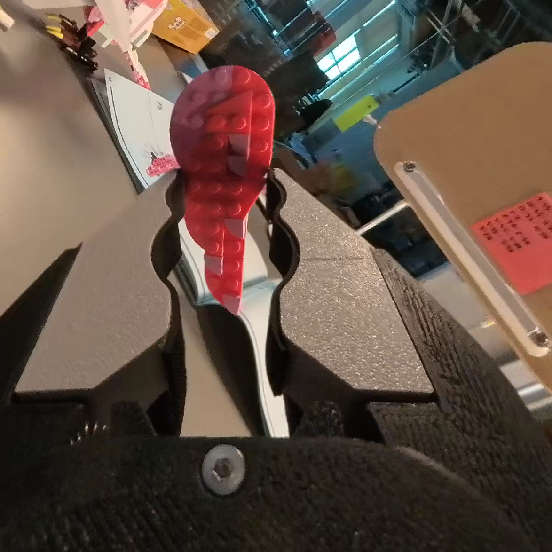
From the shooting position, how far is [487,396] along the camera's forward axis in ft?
0.238

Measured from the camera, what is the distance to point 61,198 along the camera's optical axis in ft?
0.605

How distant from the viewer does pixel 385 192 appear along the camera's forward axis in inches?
196.90

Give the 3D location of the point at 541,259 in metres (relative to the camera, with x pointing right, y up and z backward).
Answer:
(0.247, 0.023, -0.401)

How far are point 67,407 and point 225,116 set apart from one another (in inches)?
4.07

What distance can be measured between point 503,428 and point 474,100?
0.461m

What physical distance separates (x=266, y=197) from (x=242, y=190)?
1.3cm

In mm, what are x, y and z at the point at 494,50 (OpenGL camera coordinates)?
(2601, 2780, -4529)

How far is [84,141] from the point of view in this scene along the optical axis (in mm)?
222

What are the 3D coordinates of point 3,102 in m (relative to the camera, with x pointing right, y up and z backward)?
(-0.149, 0.094, -0.174)

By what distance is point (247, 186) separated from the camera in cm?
13.7

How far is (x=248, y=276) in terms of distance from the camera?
32.0 cm

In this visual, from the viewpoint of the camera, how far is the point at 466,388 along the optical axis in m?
0.073

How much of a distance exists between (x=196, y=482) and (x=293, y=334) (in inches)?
1.23

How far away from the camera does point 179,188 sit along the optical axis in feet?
0.384

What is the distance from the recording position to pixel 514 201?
410 mm
